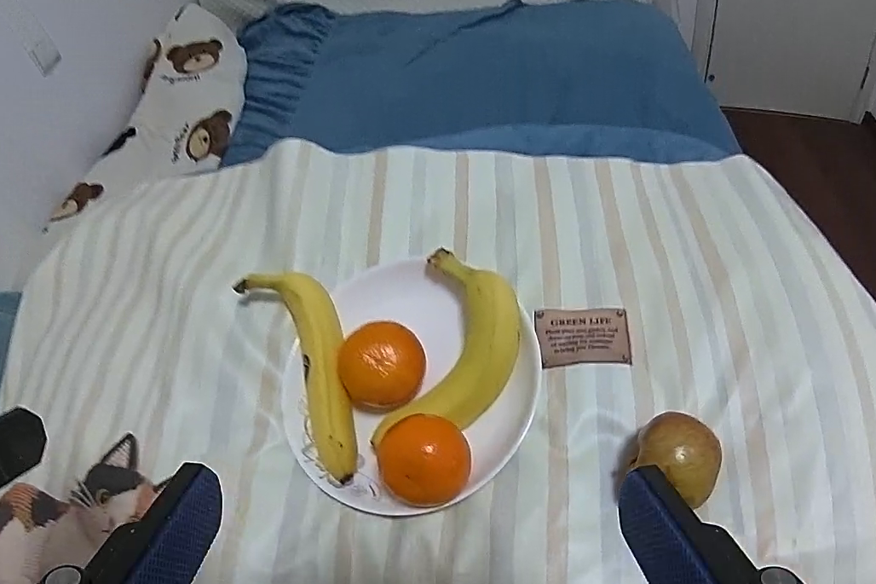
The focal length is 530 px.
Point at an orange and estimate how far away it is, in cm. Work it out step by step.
Position in the image: (423, 453)
Edge pixels: (377, 459), (470, 459)
Size in the image = 470 - 377 = 93 px
Real size ≈ 6.2 cm
Distance = focal length × real size / size in the image = 530 × 6.2 / 93 = 35.3 cm
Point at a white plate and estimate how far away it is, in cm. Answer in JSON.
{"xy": [405, 292], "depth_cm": 46.7}
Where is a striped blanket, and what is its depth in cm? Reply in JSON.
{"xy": [755, 334], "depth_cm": 34.6}
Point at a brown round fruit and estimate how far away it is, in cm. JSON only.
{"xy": [679, 446], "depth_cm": 29.7}
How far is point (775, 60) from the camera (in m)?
1.610
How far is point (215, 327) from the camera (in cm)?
46.6
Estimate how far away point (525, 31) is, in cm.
129.9
